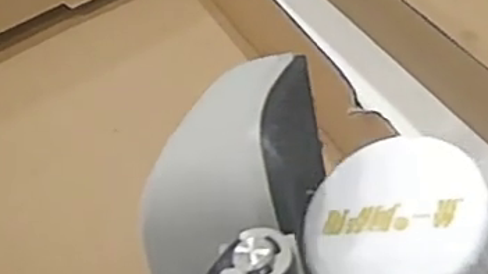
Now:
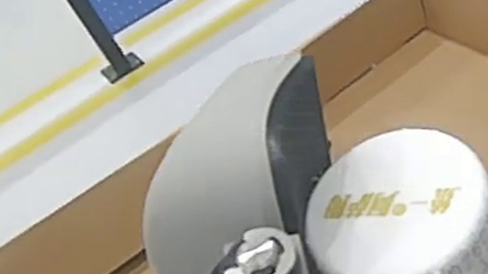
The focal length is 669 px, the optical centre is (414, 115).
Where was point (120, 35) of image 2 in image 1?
out of view
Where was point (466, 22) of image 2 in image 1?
out of view
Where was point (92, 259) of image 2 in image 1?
out of view
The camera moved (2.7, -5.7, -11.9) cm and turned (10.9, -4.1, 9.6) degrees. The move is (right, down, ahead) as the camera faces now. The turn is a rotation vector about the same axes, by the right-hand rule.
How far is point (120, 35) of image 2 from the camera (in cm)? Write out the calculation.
In image 1: out of view, so can't triangulate
Estimated depth: about 251.4 cm
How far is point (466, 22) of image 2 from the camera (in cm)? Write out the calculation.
In image 1: out of view, so can't triangulate
Estimated depth: about 62.5 cm
